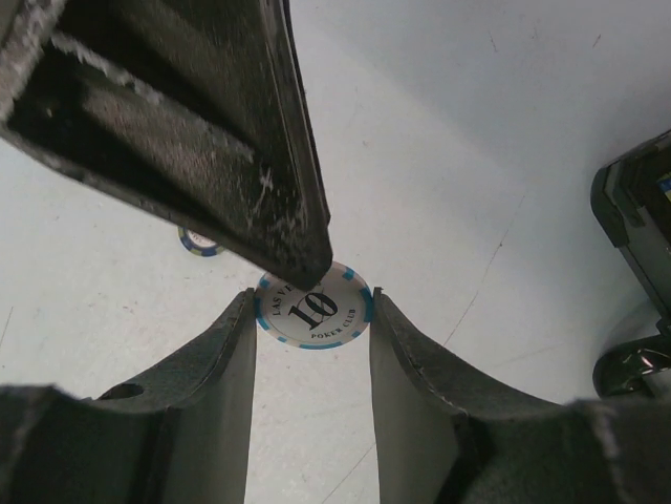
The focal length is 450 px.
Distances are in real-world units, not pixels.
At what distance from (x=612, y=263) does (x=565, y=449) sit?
30.6 centimetres

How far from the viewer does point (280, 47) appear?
0.097 m

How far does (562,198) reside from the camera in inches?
11.83

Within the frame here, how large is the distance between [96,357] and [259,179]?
0.271 metres

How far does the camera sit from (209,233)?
4.41 inches

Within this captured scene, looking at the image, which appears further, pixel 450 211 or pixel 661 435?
pixel 450 211

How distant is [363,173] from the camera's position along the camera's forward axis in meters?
0.309

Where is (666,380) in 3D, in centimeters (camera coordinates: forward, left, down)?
(26.8, -19.3, 7.5)

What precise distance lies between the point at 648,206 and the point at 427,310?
13.6 cm

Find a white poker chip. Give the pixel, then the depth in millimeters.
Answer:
(312,307), 145 millimeters

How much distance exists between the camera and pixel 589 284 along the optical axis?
29.8cm

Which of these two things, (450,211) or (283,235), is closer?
(283,235)

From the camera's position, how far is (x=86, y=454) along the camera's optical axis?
39 millimetres

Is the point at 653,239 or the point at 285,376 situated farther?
the point at 285,376

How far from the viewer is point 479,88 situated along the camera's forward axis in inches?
12.06

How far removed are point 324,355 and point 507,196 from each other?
16.1cm

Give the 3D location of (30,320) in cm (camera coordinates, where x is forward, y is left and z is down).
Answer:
(31.8, 22.1, 5.0)

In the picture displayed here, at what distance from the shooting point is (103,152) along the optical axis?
10.0cm
